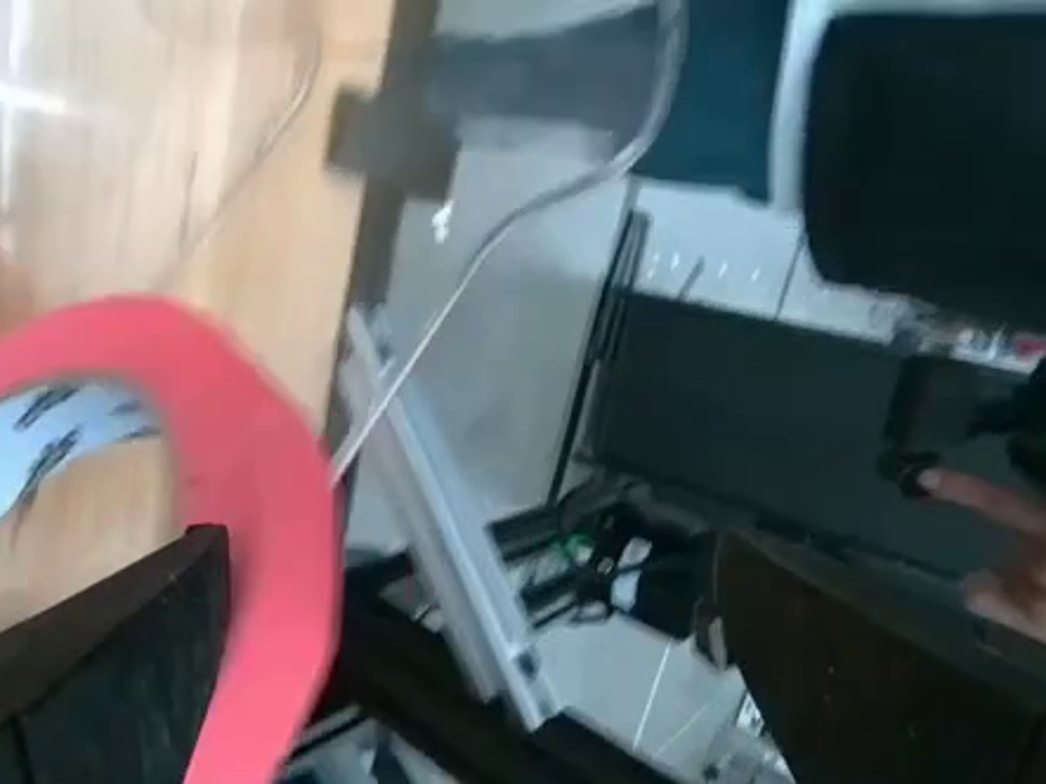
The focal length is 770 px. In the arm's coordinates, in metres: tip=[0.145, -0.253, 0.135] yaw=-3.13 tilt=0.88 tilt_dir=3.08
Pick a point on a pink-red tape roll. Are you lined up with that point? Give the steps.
Pink-red tape roll: at (79, 334)
Going straight down, the gripper lands at: (39, 372)
Offset right in the picture ≈ -0.009 m, ignoring height (the point only appears right of the landing spot because of the viewpoint)
Offset up in the picture ≈ 0.019 m
Picture right, in the arm's axes = (cos(yaw), sin(yaw)) = (cos(-3.13), sin(-3.13)) = (-1.000, -0.012)
Picture up, in the arm's axes = (-sin(yaw), cos(yaw)) = (0.012, -1.000)
Move = offset right · picture right + offset up · picture up = -0.009 · (-1.000, -0.012) + 0.019 · (0.012, -1.000) = (0.009, -0.019) m
Goal = tip + move = (0.145, -0.253) + (0.009, -0.019) = (0.154, -0.272) m
Length of the move = √(0.009² + (-0.019)²) = 0.021 m
Lined up (within 0.02 m)? 0.021 ≥ 0.02, so no
